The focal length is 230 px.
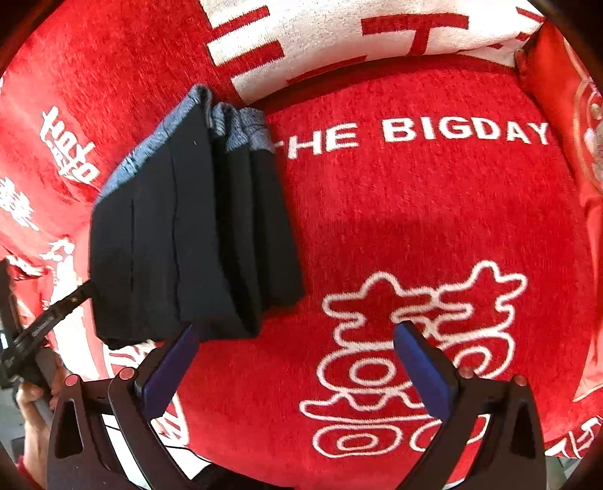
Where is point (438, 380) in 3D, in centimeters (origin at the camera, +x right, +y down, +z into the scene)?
(5.1, 4.4, 6.3)

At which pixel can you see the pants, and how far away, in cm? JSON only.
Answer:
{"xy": [181, 234], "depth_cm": 13.7}

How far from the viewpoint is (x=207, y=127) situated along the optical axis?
139 millimetres

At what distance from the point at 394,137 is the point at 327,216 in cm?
8.8

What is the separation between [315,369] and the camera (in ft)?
0.538

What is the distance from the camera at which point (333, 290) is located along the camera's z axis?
165mm

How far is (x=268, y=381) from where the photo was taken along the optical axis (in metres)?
0.178

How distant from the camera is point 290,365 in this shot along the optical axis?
0.563 feet

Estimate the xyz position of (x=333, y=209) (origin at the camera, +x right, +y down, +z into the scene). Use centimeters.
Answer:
(2.8, -3.5, 17.1)

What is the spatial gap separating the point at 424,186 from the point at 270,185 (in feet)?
0.369

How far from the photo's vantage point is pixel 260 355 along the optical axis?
7.19 inches

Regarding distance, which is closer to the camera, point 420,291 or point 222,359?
point 420,291

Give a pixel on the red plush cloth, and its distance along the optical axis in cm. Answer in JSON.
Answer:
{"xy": [414, 210], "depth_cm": 14.8}

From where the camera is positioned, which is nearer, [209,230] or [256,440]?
[209,230]

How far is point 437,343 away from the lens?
0.133m

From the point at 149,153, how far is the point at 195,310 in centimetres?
15.5

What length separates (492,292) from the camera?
4.73 inches
